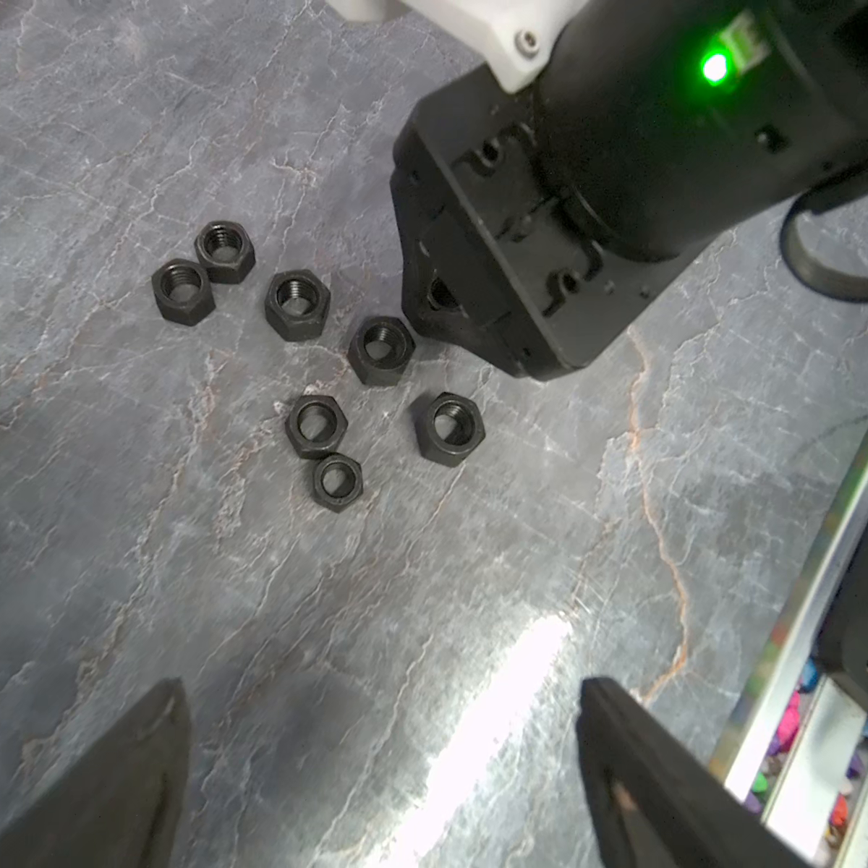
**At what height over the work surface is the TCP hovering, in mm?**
77 millimeters.

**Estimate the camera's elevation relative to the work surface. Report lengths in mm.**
182 millimeters.

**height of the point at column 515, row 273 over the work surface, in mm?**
100 millimeters.

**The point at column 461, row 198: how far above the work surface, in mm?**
105 millimeters.

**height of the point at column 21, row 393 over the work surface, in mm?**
0 millimeters.

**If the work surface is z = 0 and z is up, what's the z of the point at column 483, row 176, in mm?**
105 millimeters.

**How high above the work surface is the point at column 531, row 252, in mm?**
100 millimeters.

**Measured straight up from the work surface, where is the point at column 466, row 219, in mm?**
102 millimeters.

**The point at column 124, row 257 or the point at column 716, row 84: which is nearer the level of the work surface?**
The point at column 124, row 257.

